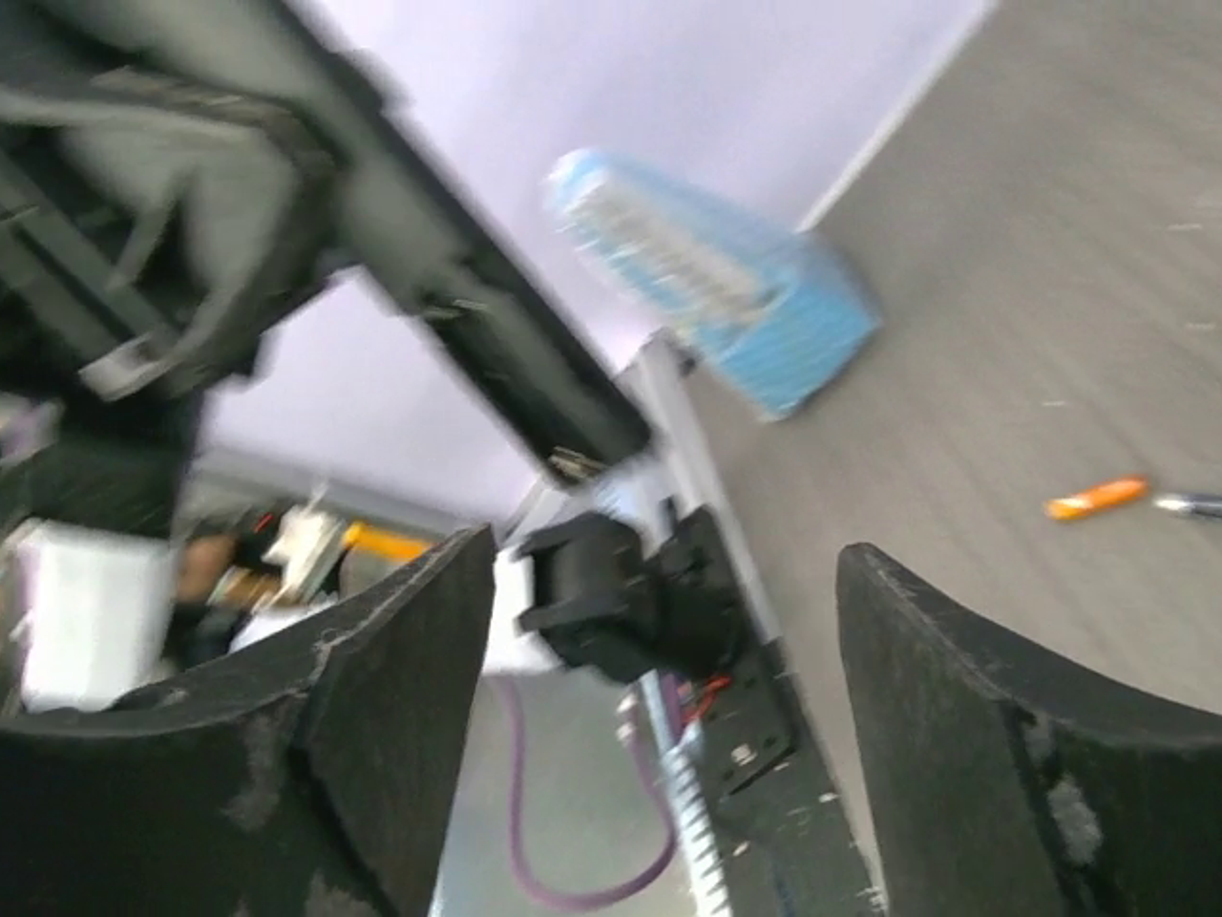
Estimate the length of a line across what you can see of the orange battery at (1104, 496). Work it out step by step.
Real span ≈ 4.6 cm
Endpoints: (1048, 515), (1148, 482)
Span in pixels = √((1148 - 1048)² + (515 - 482)²) = 105 px
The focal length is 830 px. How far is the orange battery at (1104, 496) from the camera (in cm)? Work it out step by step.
Depth = focal length × real span / span in pixels = 830 × 4.6 / 105 = 36.4 cm
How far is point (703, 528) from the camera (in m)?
0.605
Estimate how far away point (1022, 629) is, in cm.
39.8
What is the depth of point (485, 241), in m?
0.160
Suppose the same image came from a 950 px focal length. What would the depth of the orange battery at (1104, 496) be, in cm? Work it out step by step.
Depth = focal length × real span / span in pixels = 950 × 4.6 / 105 = 41.6 cm
